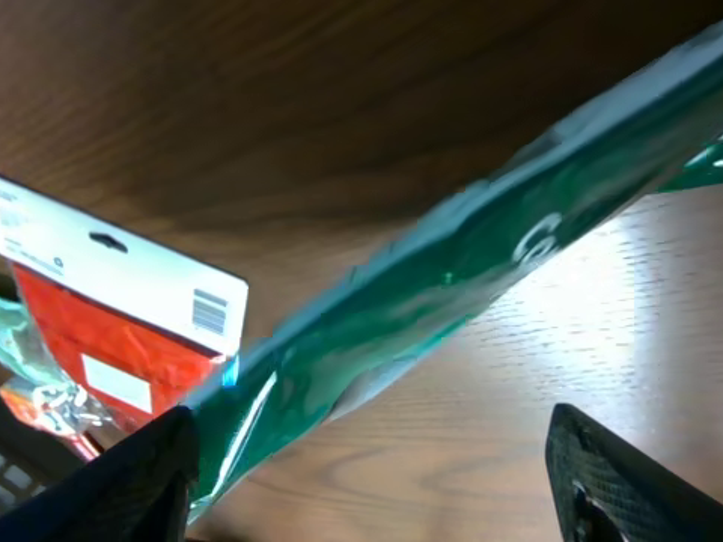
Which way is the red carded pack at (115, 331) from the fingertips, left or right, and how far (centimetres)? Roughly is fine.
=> left by 18 centimetres
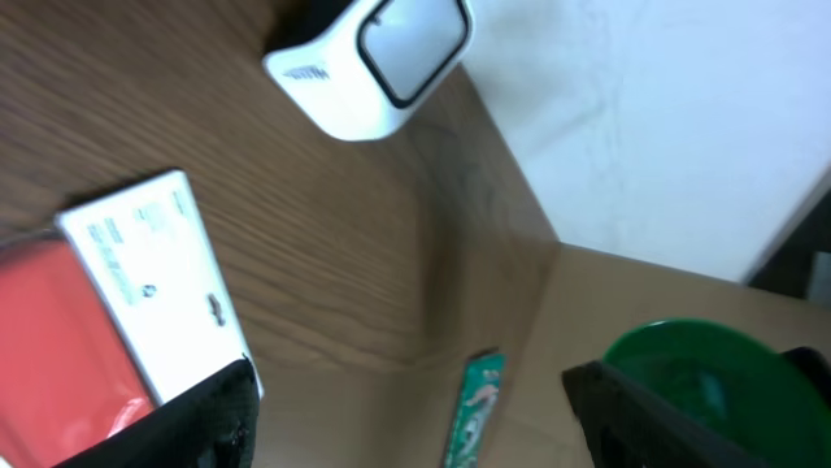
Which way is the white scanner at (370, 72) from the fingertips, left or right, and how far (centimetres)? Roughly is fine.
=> left by 3 centimetres
